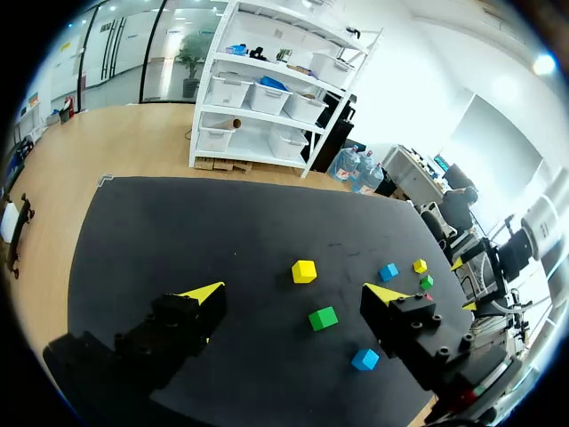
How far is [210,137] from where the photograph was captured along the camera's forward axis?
1.300m

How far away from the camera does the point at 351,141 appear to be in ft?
7.503

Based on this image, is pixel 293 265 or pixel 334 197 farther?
pixel 334 197

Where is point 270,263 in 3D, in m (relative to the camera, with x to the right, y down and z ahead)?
(-0.039, 0.080, 0.318)

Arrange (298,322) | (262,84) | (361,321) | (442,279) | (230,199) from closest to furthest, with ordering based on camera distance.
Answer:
(298,322) < (361,321) < (230,199) < (442,279) < (262,84)

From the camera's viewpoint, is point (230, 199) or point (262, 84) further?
point (262, 84)

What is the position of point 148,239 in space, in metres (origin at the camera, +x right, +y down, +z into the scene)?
(-0.240, 0.037, 0.243)

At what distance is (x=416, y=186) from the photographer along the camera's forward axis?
277.9 centimetres

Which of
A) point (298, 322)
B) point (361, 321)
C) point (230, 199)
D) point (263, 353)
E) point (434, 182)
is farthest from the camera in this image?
point (434, 182)

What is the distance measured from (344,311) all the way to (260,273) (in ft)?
0.553

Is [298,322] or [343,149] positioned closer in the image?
[298,322]

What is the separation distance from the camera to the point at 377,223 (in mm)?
546

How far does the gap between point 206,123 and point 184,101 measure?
1668mm

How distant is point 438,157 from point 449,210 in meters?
1.579

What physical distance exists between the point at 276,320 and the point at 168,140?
6.664ft

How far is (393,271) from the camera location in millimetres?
383

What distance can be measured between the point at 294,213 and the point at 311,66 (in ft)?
4.910

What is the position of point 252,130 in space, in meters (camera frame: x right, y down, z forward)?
(-0.434, -0.923, 1.802)

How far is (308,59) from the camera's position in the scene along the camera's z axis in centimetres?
130.5

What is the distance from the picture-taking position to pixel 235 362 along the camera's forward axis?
0.614 ft

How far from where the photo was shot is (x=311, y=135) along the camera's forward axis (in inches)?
70.33

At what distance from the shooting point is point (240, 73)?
1243 millimetres

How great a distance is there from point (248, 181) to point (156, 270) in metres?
0.287
